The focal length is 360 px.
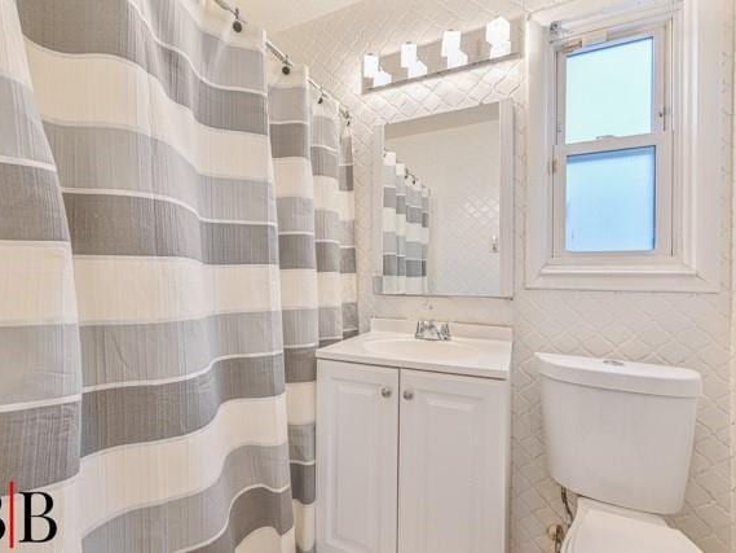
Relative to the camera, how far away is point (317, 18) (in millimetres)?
1904

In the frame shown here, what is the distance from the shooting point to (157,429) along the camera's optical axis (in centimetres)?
79

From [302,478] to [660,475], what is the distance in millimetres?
1138

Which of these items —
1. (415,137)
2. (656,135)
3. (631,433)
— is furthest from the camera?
(415,137)

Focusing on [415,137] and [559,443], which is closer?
[559,443]

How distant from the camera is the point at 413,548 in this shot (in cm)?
117

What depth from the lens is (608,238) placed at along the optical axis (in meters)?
1.34

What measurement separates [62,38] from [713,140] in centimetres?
178

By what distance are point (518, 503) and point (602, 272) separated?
0.95 m

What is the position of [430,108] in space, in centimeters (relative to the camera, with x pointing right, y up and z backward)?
(28, 76, -161)

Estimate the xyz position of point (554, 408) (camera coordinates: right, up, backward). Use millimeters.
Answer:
(611, -431, -1166)

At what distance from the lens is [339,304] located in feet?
5.10

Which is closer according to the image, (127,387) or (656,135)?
(127,387)

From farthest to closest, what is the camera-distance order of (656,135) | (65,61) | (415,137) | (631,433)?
(415,137)
(656,135)
(631,433)
(65,61)

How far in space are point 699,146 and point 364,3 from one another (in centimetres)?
156

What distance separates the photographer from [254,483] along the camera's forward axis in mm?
1124

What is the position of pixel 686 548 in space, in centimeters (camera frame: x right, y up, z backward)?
(80, -68, -89)

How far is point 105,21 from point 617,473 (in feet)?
5.60

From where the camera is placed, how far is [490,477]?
1067mm

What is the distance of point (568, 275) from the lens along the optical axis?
1.35 meters

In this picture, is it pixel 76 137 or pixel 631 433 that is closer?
pixel 76 137

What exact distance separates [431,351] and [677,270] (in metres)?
0.90

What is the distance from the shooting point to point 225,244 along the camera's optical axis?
105 centimetres
